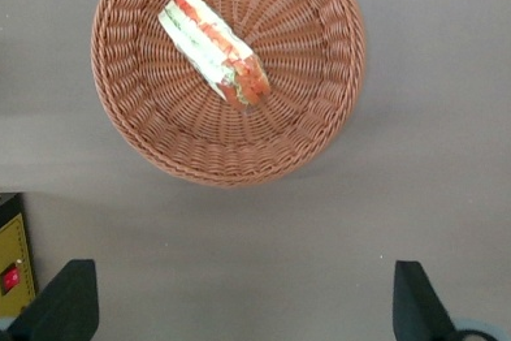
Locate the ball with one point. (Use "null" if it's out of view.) null
